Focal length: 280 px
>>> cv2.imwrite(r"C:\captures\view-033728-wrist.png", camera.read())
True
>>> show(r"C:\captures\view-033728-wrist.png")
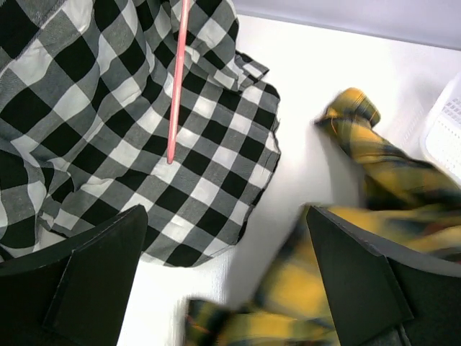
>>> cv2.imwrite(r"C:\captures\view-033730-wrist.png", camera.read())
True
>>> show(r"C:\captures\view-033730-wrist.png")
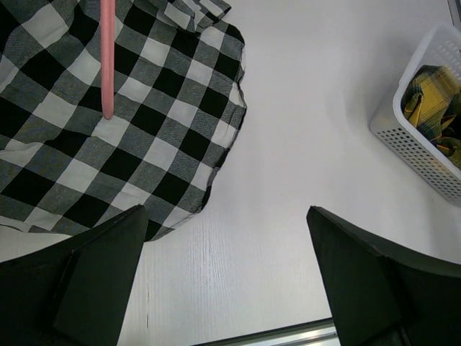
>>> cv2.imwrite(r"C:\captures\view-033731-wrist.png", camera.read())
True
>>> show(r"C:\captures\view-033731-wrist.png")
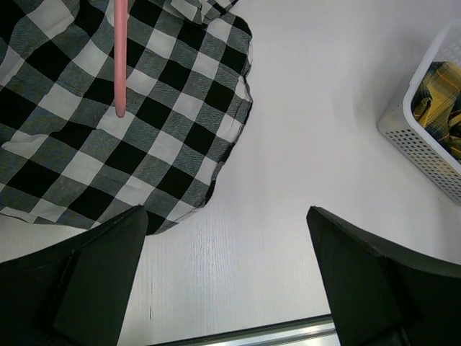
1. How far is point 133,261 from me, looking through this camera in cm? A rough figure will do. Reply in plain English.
Roughly 13cm from the viewpoint.
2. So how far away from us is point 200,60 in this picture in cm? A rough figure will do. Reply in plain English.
Depth: 46cm.
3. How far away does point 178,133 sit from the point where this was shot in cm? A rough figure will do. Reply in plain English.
Point 178,133 sits about 43cm away.
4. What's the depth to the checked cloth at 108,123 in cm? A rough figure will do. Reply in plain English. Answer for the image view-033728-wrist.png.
Maybe 44cm.
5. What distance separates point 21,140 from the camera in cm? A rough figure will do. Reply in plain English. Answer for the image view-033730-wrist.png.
I'd say 35cm.
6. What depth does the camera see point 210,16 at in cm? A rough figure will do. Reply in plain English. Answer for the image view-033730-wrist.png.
Its depth is about 49cm.
